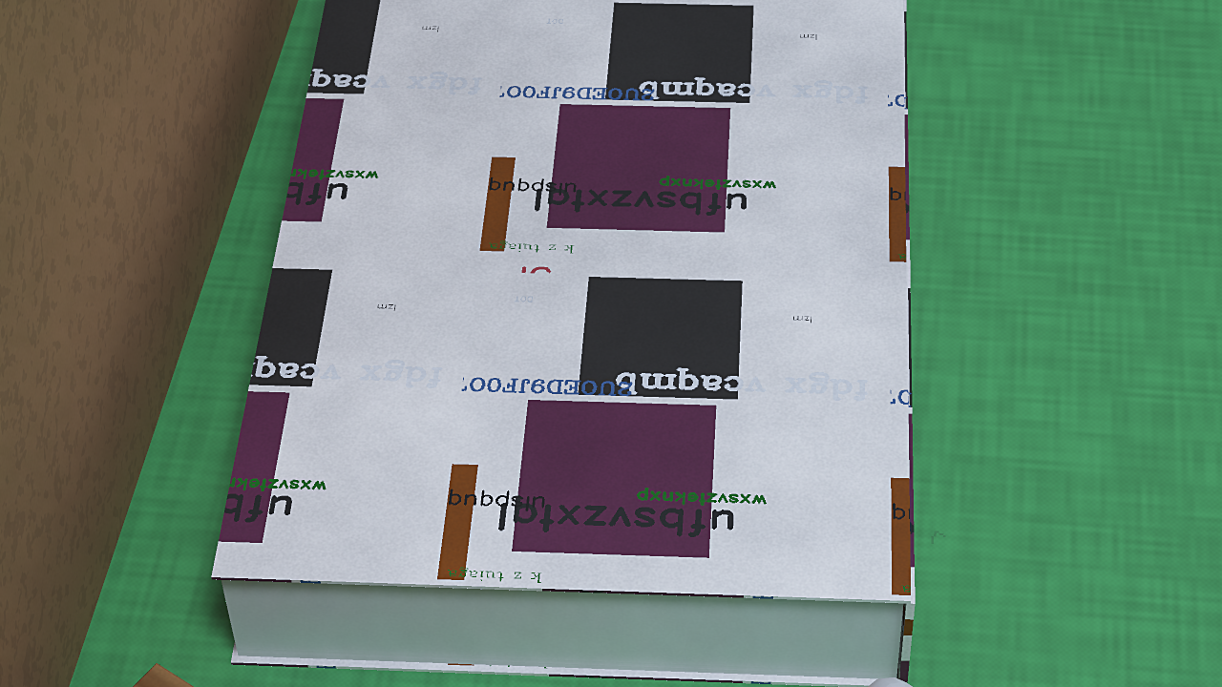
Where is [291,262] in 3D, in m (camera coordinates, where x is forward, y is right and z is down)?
(0.705, -0.083, -0.021)

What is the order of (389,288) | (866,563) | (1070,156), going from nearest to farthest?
(866,563)
(389,288)
(1070,156)

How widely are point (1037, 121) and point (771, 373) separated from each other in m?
0.154

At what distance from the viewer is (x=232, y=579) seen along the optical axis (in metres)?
0.639

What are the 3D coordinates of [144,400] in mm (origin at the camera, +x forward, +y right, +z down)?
(704, -121, 15)

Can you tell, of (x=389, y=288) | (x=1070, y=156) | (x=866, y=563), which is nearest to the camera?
(x=866, y=563)

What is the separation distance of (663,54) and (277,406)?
159 millimetres

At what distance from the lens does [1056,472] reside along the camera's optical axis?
0.698 m

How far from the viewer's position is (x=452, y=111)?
0.742 metres

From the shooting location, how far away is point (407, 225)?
71.3cm

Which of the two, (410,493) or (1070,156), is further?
(1070,156)

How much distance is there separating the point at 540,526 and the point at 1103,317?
18.0 centimetres

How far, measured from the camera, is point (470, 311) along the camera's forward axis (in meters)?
0.692

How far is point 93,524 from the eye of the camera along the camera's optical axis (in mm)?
670

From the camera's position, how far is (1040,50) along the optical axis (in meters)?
0.804

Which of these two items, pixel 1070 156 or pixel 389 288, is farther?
pixel 1070 156

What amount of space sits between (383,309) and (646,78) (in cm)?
10.8

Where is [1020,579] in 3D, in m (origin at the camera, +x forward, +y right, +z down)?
(0.676, 0.102, 0.059)

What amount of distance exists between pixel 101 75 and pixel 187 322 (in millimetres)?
110

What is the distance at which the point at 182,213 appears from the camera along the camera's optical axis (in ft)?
2.374

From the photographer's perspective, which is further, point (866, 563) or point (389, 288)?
point (389, 288)

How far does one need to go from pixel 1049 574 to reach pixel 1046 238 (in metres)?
0.116

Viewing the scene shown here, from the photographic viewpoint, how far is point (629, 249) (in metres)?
0.705
